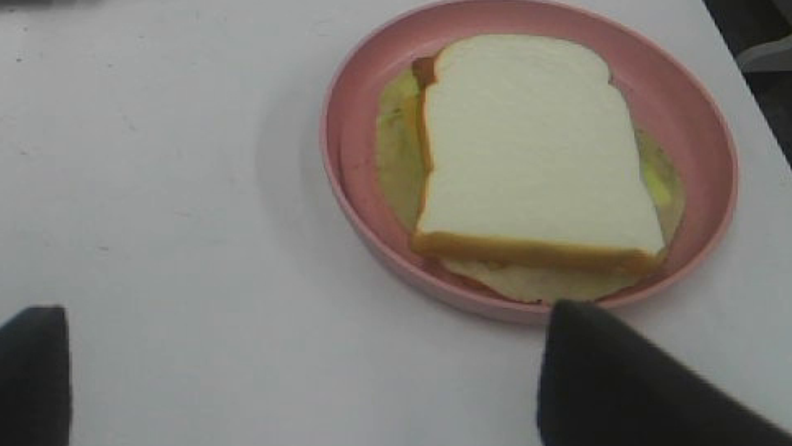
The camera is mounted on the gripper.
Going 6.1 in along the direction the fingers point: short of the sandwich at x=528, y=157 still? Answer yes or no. Yes.
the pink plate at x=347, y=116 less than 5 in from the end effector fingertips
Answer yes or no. No.
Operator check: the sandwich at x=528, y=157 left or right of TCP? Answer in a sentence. Measured against the claw, the sandwich at x=528, y=157 lies right.
